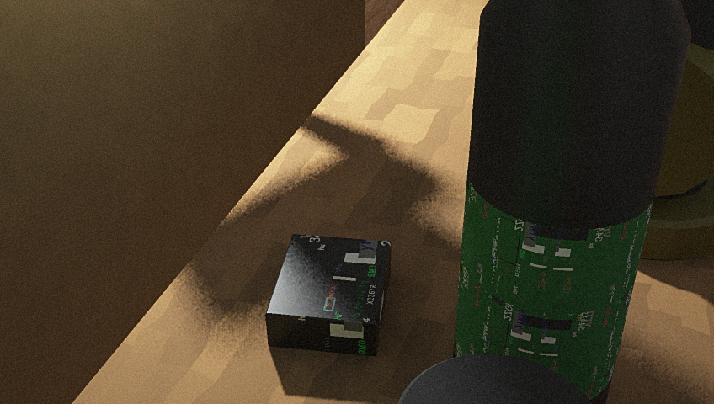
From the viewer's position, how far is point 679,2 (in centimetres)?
34.0

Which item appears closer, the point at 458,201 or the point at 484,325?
the point at 484,325

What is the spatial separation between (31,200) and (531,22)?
64.4 centimetres

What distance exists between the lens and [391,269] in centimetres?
58.9

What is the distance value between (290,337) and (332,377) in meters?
0.037

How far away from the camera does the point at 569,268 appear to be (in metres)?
0.378

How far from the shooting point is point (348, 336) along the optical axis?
0.511m

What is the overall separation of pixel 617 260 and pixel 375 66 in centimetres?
52.1

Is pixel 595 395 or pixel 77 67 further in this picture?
pixel 77 67

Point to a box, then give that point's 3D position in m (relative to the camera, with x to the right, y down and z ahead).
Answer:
(330, 295), at (-0.017, 0.059, 0.524)

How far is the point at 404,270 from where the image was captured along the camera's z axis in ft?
1.930

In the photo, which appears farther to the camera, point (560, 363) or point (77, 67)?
point (77, 67)

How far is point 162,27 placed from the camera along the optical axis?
100.8 cm

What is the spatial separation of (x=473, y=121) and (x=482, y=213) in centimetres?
4.3

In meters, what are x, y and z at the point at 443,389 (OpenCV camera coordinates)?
(0.035, 0.075, 0.336)

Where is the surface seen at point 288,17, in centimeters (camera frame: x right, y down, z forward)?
(-11.2, -30.2, 136.5)

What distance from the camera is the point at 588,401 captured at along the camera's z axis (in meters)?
0.330

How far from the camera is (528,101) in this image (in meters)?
0.341
